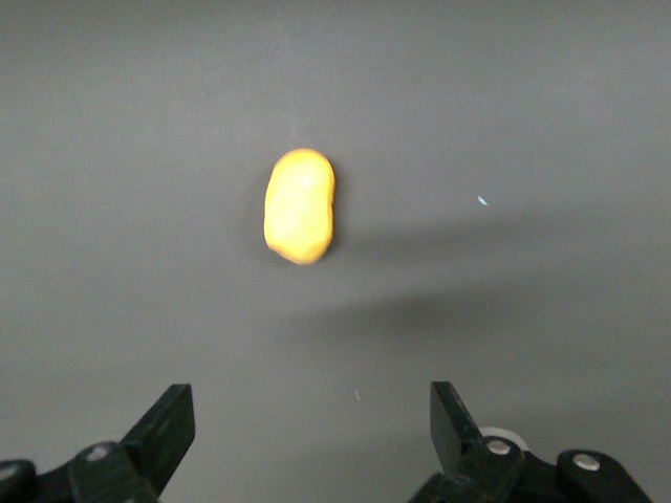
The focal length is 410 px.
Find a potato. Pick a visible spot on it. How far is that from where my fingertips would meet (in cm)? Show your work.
Where the fingertips would meet: at (313, 409), depth ≈ 16.4 cm
Potato: at (301, 186), depth ≈ 31.6 cm
Forward = object depth − fingertip depth = 31.6 − 16.4 = 15.2 cm
Right of the fingertips ≈ -1.9 cm
Down from the fingertips ≈ -11.7 cm
Total distance = √(forward² + right² + down²) = √(15.2² + (-1.9)² + (-11.7)²) = 19.3 cm
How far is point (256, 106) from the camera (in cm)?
34.7
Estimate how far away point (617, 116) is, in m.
0.348
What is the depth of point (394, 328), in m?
0.391
